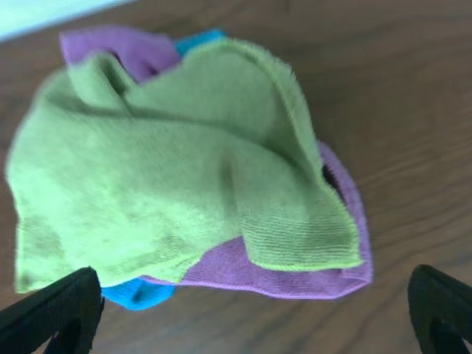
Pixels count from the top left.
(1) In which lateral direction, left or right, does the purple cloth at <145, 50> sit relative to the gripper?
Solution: I'm going with left.
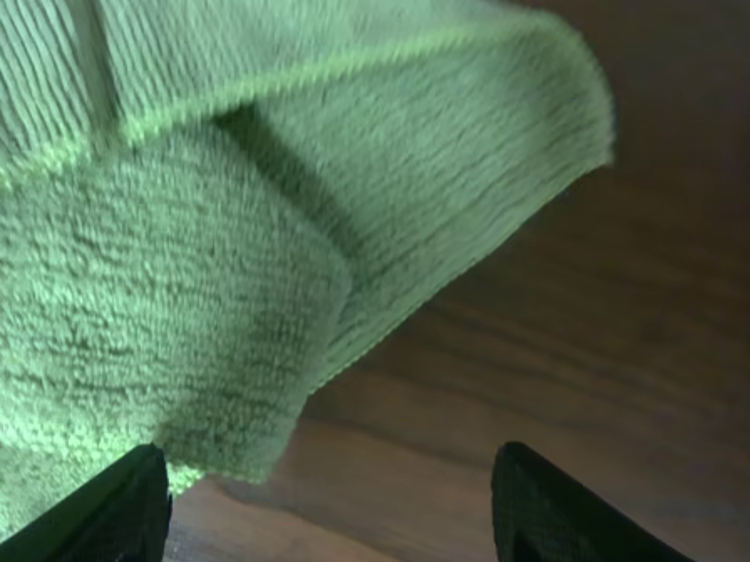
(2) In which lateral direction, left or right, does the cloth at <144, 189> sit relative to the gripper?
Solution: I'm going with left.
